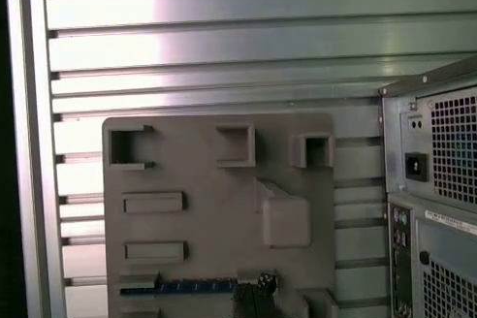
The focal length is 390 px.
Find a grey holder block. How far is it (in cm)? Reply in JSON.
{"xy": [310, 148], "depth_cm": 35.4}
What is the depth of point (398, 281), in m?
0.351
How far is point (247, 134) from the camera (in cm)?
32.9
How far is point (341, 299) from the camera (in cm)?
37.5
